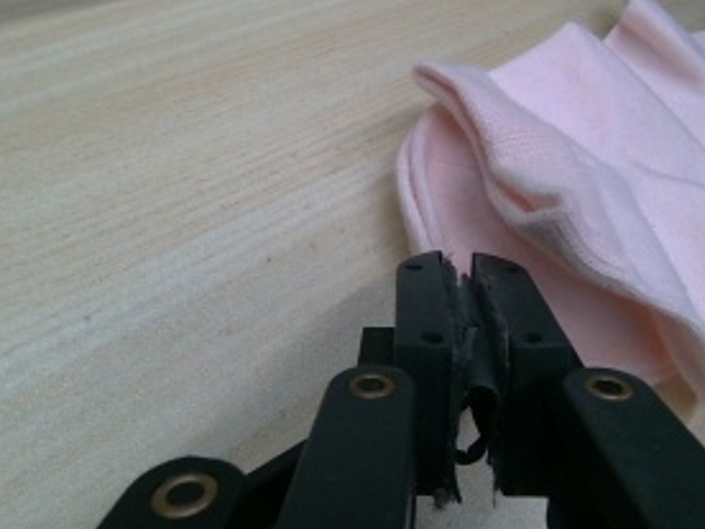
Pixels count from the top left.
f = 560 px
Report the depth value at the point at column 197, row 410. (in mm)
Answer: Roughly 99mm.
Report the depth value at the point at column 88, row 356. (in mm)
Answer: Roughly 100mm.
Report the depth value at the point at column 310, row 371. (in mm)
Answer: Roughly 106mm.
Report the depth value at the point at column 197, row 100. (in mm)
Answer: Roughly 135mm.
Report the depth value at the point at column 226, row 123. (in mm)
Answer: Roughly 133mm.
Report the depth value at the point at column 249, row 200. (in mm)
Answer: Roughly 123mm.
